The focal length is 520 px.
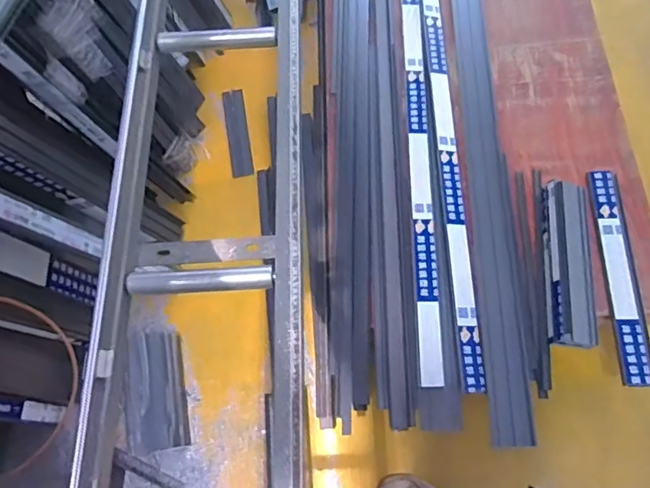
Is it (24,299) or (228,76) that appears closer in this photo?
(24,299)

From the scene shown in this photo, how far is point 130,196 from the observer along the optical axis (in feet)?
2.999

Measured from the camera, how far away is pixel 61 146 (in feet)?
4.589

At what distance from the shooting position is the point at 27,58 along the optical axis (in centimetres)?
122.8

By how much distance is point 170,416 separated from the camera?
146.6 cm

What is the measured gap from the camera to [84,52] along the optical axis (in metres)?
1.376

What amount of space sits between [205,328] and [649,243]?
4.260 ft

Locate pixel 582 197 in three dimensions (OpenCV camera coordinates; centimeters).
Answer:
(72.2, -12.9, 140.8)

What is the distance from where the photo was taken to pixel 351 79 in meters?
1.683

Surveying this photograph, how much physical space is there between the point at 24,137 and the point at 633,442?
1674 millimetres

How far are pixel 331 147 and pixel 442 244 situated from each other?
1.578ft

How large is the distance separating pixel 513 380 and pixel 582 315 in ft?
0.792

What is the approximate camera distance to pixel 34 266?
1374mm

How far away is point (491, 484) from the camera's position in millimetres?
1355

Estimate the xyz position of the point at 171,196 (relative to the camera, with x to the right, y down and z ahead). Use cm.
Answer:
(-48.7, -15.2, 173.2)

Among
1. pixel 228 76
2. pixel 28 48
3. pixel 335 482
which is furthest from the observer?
pixel 228 76

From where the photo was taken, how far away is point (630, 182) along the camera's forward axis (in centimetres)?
146.2

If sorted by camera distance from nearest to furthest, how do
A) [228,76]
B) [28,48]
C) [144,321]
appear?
1. [28,48]
2. [144,321]
3. [228,76]

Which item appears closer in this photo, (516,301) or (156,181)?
(516,301)

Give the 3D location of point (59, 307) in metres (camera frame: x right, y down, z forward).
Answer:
(-0.685, 0.164, 1.432)

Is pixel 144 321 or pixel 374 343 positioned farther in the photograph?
pixel 144 321

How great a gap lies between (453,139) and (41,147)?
3.586ft

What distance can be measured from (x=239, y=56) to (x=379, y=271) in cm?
109.0
